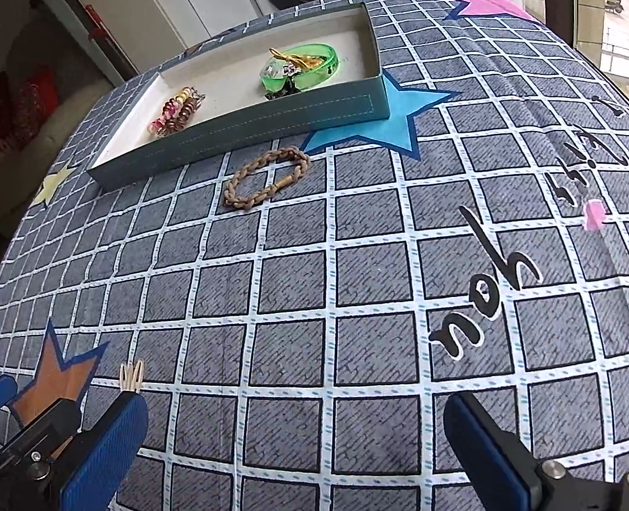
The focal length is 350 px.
Query: Check which of the shallow teal box at column 247, row 133 and the spot at pixel column 542, row 372 is farther from the camera.
Result: shallow teal box at column 247, row 133
Query: What distance is the spot at pixel column 315, row 159 from the camera at, in centimetres? Roughly is fine. Number only.
Result: 24
Query: Estimate how far from the lens the spot at pixel column 269, row 133 is. Answer in centimetres. Roughly is fine. Number only.
Result: 26
Query: which of the spot at pixel column 138, row 298 and the spot at pixel column 427, row 502 does the camera see from farther away
Result: spot at pixel column 138, row 298
Query: Is the separation between the spot at pixel column 472, row 385 and the camera under 28 cm? (yes/no)
Result: yes
